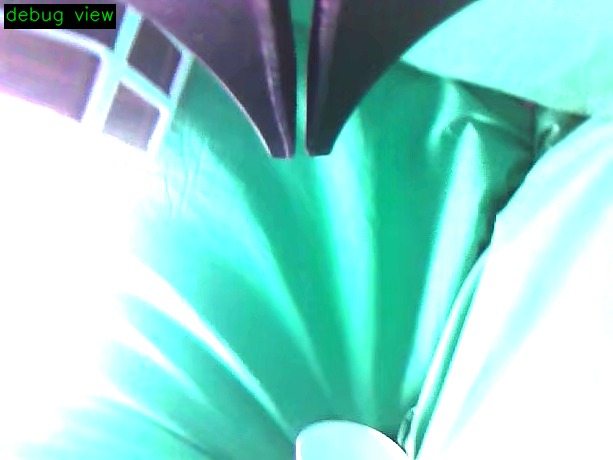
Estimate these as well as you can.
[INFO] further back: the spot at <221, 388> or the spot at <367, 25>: the spot at <221, 388>
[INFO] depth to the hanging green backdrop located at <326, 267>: 79 cm
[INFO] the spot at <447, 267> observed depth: 79 cm
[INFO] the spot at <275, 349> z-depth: 77 cm
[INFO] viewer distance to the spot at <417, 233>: 81 cm
